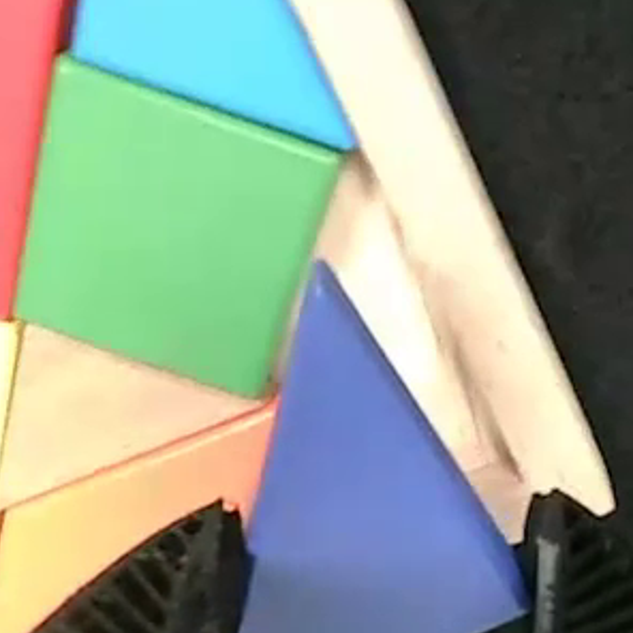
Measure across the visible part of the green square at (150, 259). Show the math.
Physical span ≈ 3.5 cm
Opposite edges: (119, 353), (203, 106)
Apparent span = sqrt((203 - 119)^2 + (353 - 106)^2) = 261 px
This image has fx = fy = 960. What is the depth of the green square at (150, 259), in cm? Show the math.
Depth = focal length * physical span / apparent span = 960 * 3.5 / 261 = 12.9 cm
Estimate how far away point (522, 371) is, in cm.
13.0
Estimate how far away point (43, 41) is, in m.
0.114
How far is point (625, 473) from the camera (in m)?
0.145
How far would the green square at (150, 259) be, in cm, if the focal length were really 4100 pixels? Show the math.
Depth = focal length * physical span / apparent span = 4100 * 3.5 / 261 = 55.0 cm
